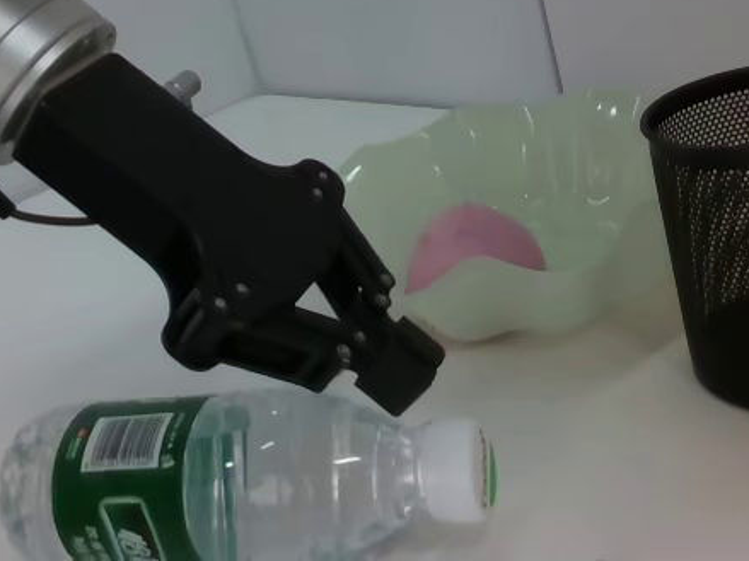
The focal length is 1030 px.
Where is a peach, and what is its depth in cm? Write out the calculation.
Location: (473, 242)
Opposite edges: (413, 252), (531, 231)
Size in pixels = sqrt((531 - 413)^2 + (252 - 231)^2) = 120 px
Physical size ≈ 5.8 cm
Distance = focal length * physical size / size in pixels = 1030 * 5.8 / 120 = 49.8 cm
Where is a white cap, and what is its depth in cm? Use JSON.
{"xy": [464, 469], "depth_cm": 32.2}
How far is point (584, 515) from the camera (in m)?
0.345
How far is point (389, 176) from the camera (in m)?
0.573
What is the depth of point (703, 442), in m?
0.364
